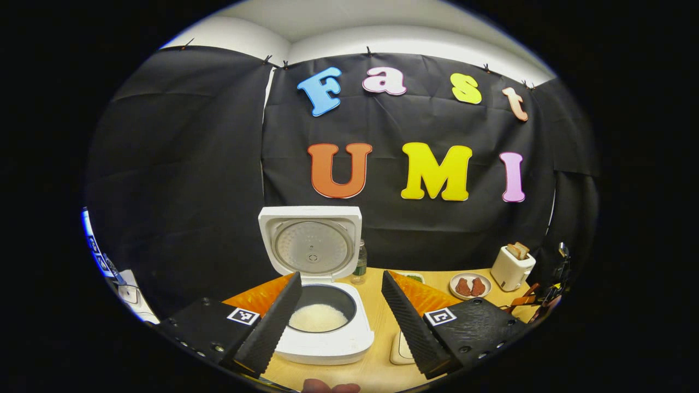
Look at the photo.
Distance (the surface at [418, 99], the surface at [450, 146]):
32cm
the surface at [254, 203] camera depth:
84cm
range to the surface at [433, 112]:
69cm
